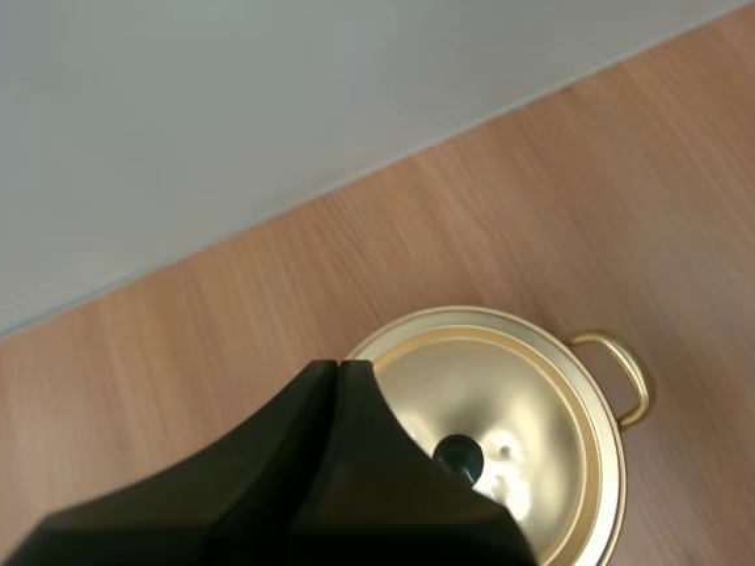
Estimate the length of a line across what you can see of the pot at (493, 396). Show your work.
Real size ≈ 14.1 cm
Edges: (433, 309), (625, 496)
Size in the image = √((625 − 433)² + (496 − 309)²) = 268 px
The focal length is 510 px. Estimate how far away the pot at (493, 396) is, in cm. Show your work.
Depth = focal length × real size / size in the image = 510 × 14.1 / 268 = 26.8 cm
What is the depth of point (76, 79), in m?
0.210
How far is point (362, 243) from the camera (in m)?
0.389
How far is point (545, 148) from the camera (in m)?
0.393
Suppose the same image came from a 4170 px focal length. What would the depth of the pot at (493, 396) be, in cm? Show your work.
Depth = focal length × real size / size in the image = 4170 × 14.1 / 268 = 219.4 cm
